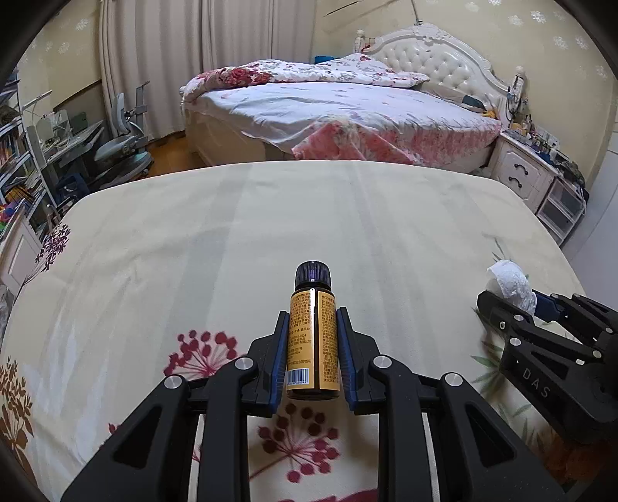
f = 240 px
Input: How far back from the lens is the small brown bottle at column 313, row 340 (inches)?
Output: ~3.7 inches
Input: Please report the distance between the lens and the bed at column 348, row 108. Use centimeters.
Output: ~51.7 centimeters
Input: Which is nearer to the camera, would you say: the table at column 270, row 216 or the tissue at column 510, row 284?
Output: the tissue
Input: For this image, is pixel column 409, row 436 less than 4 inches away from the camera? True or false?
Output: true
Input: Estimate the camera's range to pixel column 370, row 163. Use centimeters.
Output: ~29.0 centimeters
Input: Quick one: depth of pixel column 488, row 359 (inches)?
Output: ~4.8 inches
